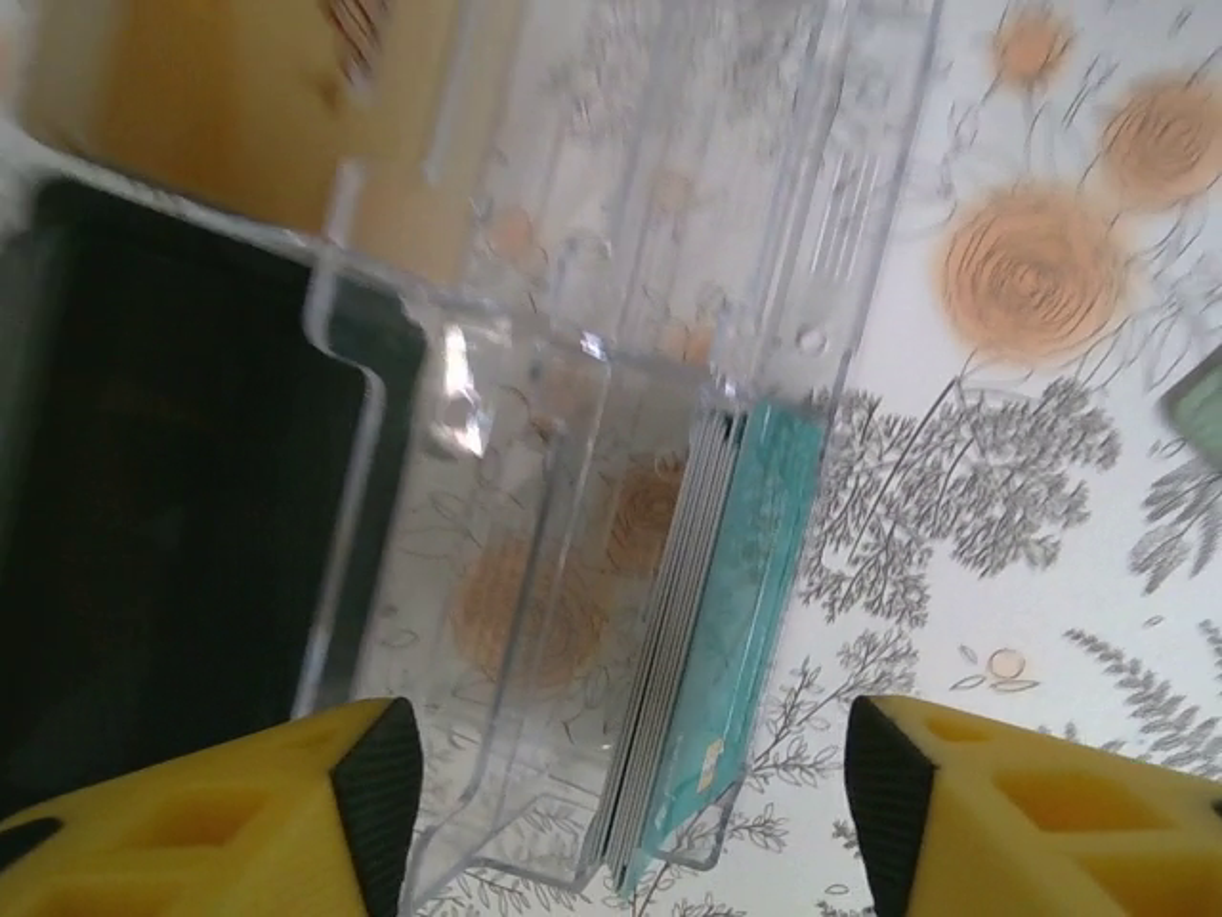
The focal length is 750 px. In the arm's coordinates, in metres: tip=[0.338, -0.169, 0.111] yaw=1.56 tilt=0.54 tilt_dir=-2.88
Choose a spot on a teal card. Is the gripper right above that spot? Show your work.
Teal card: at (755, 612)
Going straight down, the gripper lands at: (664, 668)
Gap right in the image ≈ 0.016 m
Gap up in the image ≈ 0.003 m
Image right, in the arm's axes = (cos(yaw), sin(yaw)) = (cos(1.56), sin(1.56)) = (0.011, 1.000)
Image up, in the arm's axes = (-sin(yaw), cos(yaw)) = (-1.000, 0.011)
Move = gap right × image right + gap up × image up = 0.016 × (0.011, 1.000) + 0.003 × (-1.000, 0.011) = (-0.003, 0.016) m
New position = tip + move = (0.338, -0.169) + (-0.003, 0.016) = (0.335, -0.153) m
Length of the move = √((-0.003)² + 0.016²) = 0.016 m
Lined up (within 0.02 m)? 0.016 < 0.02, so yes
